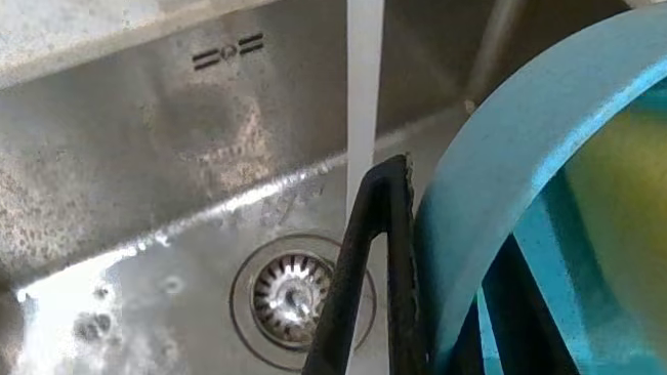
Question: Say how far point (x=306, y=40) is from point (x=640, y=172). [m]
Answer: 0.337 meters

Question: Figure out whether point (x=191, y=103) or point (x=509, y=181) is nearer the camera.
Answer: Point (x=509, y=181)

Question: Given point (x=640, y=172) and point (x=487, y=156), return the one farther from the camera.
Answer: Point (x=640, y=172)

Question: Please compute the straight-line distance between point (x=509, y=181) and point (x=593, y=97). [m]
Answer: 0.015 meters

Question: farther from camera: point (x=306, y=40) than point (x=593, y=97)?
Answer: Yes

